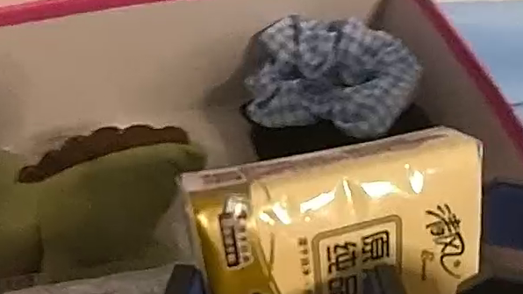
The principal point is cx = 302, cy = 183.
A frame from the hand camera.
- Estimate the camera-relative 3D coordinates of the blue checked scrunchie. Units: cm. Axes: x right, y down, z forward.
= [2.7, -3.7, 25.3]
